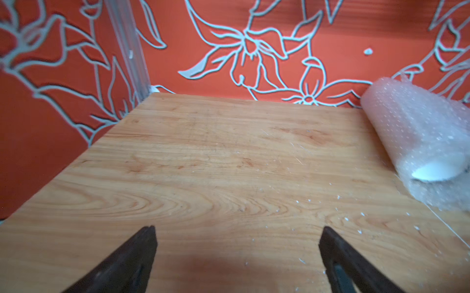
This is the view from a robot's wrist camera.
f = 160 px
Does the bubble wrap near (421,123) lie left or right of the jaws?
(1) left (2) right
2
How far ahead of your fingertips is the bubble wrap, counting only the way the gripper faces?
(1) 0.185 meters (2) 0.365 meters
1
